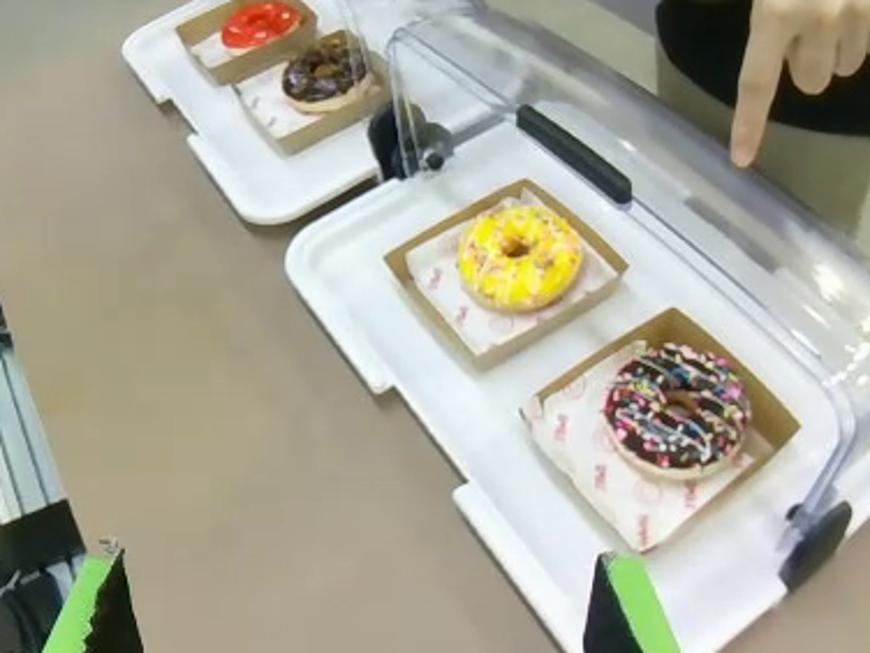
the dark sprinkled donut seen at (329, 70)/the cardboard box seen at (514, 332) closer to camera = the cardboard box
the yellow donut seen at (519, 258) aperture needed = 9.4 centimetres
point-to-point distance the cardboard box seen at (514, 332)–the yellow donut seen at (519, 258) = 6.9 centimetres
